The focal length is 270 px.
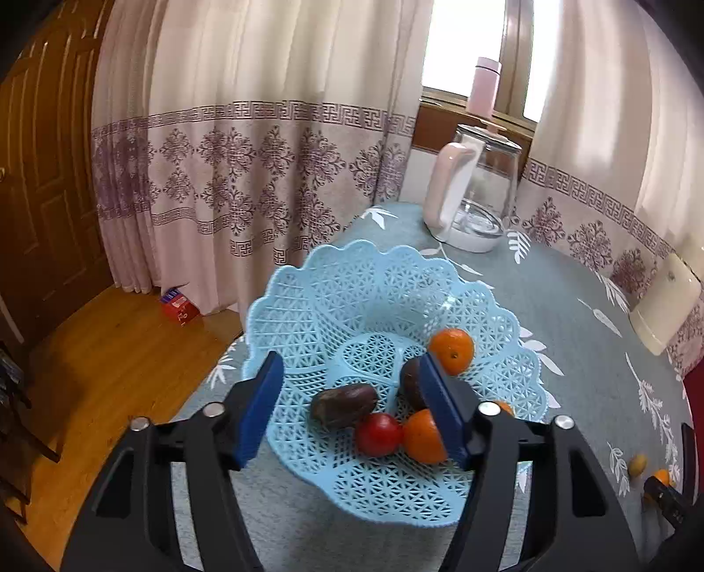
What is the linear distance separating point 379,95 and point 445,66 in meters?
0.312

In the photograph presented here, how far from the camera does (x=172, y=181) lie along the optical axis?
828 millimetres

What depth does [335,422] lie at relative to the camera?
0.464 feet

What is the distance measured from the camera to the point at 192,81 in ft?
1.883

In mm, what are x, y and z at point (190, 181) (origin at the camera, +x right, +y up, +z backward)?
(-584, 394, -817)

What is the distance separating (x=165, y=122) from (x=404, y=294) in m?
1.037

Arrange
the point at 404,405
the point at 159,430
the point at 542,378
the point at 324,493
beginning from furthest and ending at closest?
the point at 542,378
the point at 404,405
the point at 324,493
the point at 159,430

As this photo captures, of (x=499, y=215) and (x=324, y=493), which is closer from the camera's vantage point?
(x=324, y=493)

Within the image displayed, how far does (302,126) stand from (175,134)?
23.16 inches

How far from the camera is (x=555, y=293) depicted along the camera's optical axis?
13.31 inches

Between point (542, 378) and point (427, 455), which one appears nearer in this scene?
point (427, 455)

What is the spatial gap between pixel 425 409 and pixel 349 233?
279 millimetres

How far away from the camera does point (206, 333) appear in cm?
107.4

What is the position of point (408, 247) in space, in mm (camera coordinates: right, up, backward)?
(53, 37, -240)

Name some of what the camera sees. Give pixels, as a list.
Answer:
- wooden door (40,198)
- window (462,44)

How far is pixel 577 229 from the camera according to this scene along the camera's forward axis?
46.7 centimetres

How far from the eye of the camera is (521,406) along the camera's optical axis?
0.159 meters

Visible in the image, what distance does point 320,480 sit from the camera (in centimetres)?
10.1
